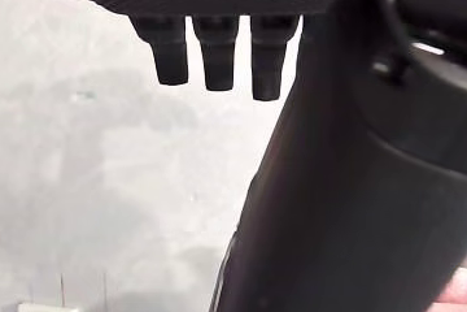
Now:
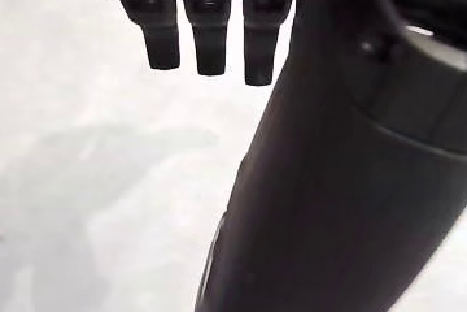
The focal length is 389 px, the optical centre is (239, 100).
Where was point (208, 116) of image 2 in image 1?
moved
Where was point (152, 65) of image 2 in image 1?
moved
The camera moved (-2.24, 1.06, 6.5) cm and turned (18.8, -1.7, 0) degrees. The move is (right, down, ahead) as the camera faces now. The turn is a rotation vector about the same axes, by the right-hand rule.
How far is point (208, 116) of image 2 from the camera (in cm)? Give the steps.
Same point in image 1: it moved, so can't triangulate
Estimated depth ≈ 7.3 cm
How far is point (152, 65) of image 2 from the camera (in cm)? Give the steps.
Same point in image 1: it moved, so can't triangulate
Estimated depth ≈ 6.0 cm
